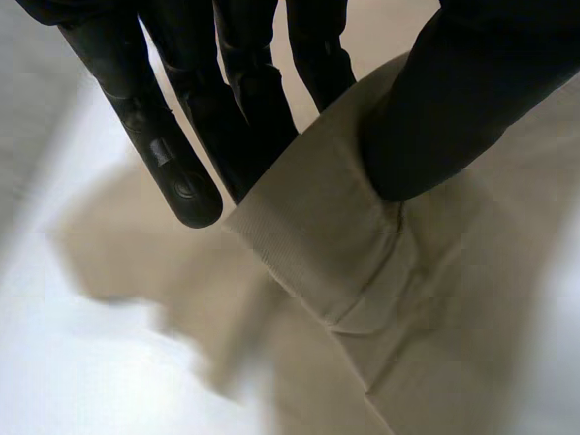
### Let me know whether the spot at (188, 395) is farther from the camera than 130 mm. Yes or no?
Yes

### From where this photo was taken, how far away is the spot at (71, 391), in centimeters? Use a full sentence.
The spot at (71, 391) is at a depth of 38.3 cm.

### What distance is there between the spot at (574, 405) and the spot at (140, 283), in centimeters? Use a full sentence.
From the spot at (574, 405) to the spot at (140, 283) it is 35.5 cm.

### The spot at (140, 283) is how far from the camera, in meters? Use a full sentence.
The distance from the camera to the spot at (140, 283) is 0.391 m.

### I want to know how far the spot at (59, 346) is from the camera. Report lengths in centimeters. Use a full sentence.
In camera coordinates, the spot at (59, 346) has a depth of 43.3 cm.

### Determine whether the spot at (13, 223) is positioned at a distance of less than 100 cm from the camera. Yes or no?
Yes

